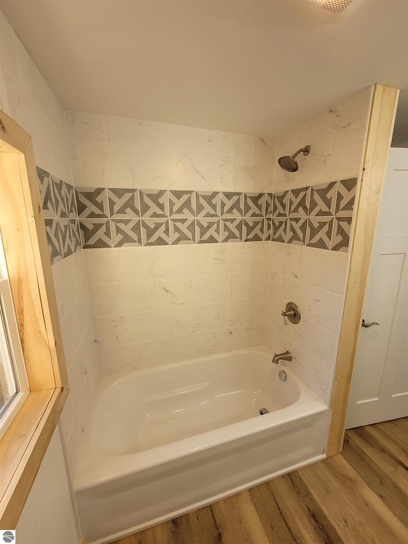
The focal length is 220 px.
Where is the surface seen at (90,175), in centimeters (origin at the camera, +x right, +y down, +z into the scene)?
(-72, -62, 138)

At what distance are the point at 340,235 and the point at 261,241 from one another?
0.69 m

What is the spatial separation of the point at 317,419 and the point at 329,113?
1866 mm

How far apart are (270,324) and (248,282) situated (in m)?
0.44

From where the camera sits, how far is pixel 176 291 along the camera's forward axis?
5.55 feet

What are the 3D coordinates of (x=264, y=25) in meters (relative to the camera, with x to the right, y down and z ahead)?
(0.19, -0.78, 0.69)

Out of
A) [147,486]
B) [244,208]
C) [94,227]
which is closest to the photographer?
[147,486]

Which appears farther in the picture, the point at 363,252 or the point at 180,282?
the point at 180,282

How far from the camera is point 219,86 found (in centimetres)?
102

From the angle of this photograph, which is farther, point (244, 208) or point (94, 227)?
point (244, 208)

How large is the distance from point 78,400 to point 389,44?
2029 mm

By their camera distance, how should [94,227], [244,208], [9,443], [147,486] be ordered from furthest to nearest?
[244,208]
[94,227]
[147,486]
[9,443]

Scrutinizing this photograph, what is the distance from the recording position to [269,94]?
42.8 inches

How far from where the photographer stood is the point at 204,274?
1735mm

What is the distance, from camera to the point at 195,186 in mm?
1573

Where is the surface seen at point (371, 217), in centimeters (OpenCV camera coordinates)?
(88, -28, 113)

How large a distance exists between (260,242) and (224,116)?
94 cm

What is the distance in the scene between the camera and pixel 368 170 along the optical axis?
1072 mm

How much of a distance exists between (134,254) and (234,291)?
0.88 m

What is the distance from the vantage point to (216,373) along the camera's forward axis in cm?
191

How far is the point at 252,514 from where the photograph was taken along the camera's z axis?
1177 millimetres

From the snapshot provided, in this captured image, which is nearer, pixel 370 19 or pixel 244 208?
pixel 370 19

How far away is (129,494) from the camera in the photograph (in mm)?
1065
